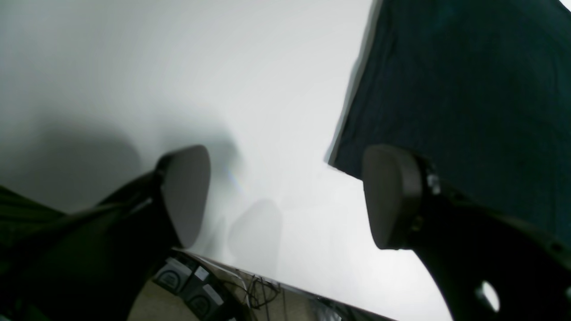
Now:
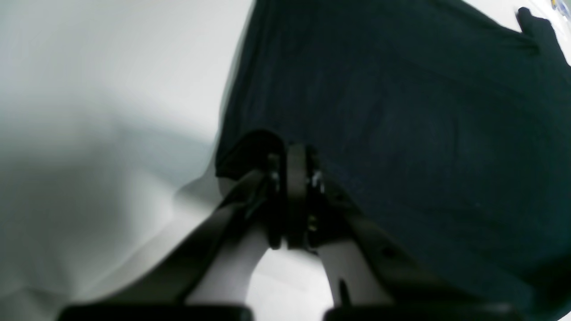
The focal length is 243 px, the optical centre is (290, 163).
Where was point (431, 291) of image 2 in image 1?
on the gripper
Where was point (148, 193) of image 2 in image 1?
[292, 112]
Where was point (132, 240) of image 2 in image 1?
[280, 146]
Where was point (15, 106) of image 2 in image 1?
[197, 35]
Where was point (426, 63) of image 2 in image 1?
[531, 30]
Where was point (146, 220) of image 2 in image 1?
[290, 133]
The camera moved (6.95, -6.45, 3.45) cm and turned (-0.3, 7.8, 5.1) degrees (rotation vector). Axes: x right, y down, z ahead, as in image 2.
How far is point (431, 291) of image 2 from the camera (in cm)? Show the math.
In image 1: it moves with the camera, so can't triangulate
Depth by eye ~ 5.0 cm
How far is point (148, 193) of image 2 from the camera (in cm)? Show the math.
In image 1: (292, 112)
Lens distortion: small
With the camera's turn undone = (292, 112) rotated by (0.3, -7.8, -5.1) degrees = (254, 112)
Parallax in x = 254 - 148 = 106 px
Pixels from centre = 254 - 290 = -36 px
Depth = (focal length * move right - pixels from centre * move ahead) / parallax = (243 * 6.95 - (-36) * 3.45) / 106 = (1688.85 - (-124.2)) / 106 = 1813.05 / 106 = 17.1 cm
